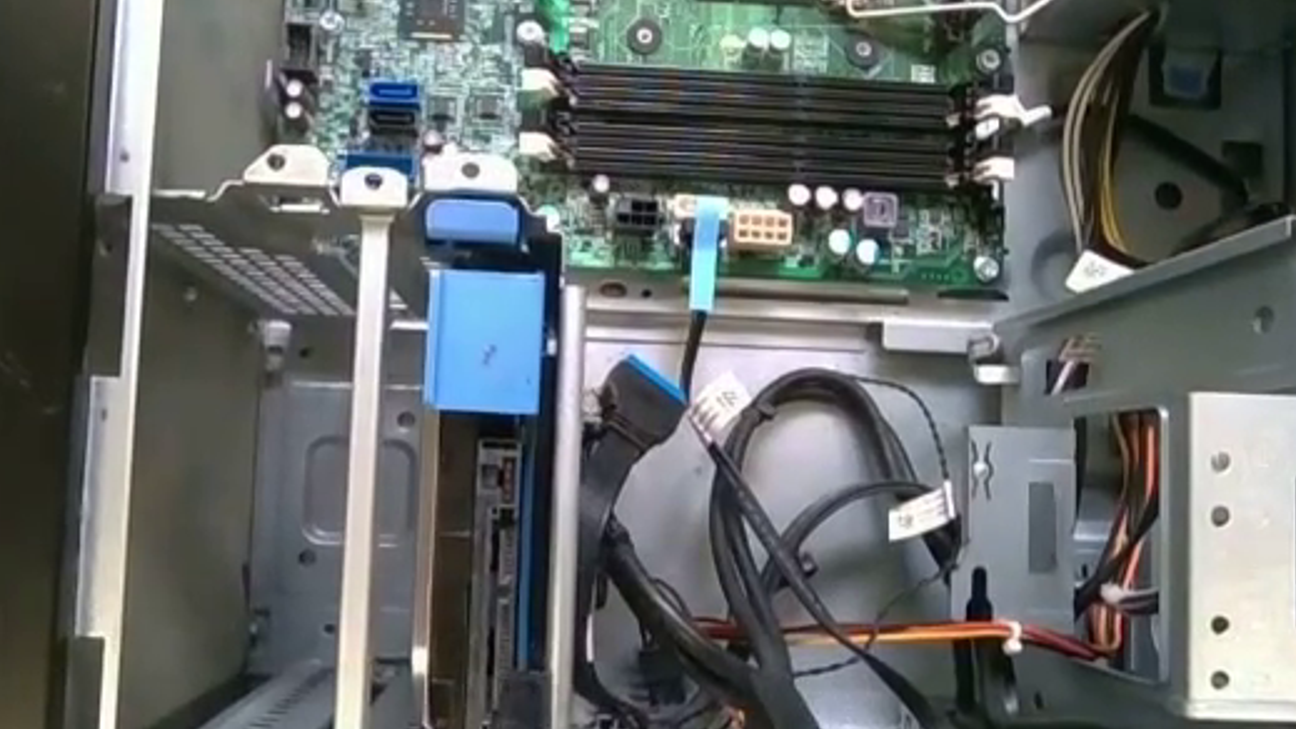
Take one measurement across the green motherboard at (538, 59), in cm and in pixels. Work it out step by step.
Actual size ≈ 24.0 cm
Edge pixels: (285, 59), (1000, 59)
Apparent size = 1000 - 285 = 715 px
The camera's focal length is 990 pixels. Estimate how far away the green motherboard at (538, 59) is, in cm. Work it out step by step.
Distance from the camera = focal length × actual size / apparent size = 990 × 24.0 / 715 = 33.2 cm
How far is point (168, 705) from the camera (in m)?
0.231
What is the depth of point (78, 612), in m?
0.168
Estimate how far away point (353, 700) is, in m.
0.183
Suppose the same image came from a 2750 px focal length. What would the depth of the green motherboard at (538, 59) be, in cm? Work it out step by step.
Distance from the camera = focal length × actual size / apparent size = 2750 × 24.0 / 715 = 92.3 cm
